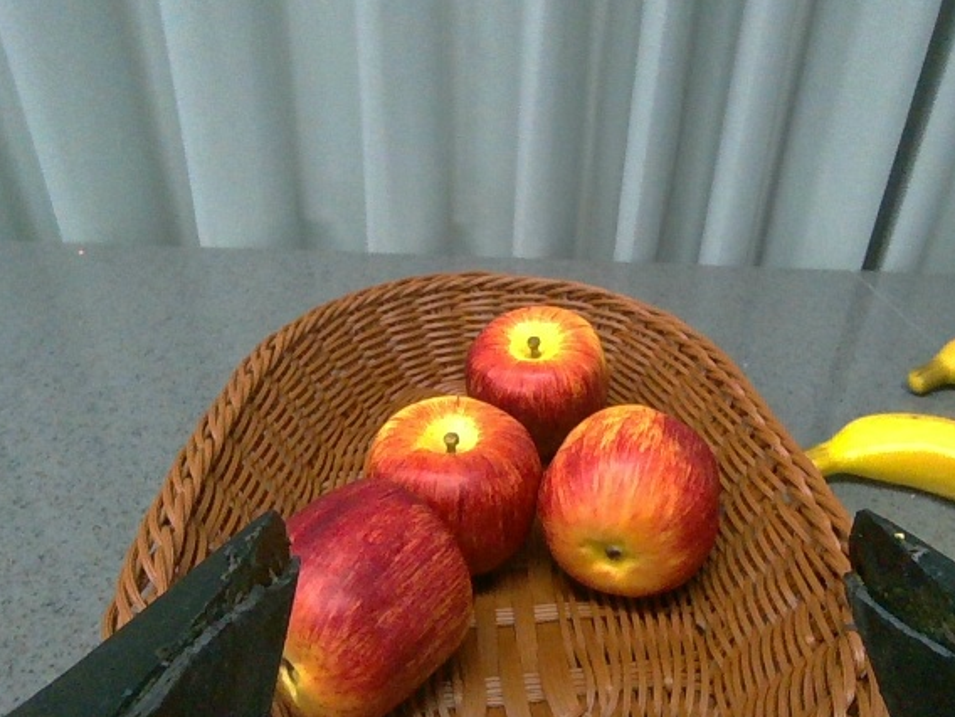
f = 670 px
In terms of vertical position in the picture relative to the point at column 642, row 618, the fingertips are further up.
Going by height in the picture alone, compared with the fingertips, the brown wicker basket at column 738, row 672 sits lower.
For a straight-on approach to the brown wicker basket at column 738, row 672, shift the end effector 7 cm right and 13 cm down.
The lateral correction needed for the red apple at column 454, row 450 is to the left.
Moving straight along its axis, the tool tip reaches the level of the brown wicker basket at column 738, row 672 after 7 cm.
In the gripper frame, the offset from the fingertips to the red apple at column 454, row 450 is 2 cm left, 8 cm down and 13 cm forward.
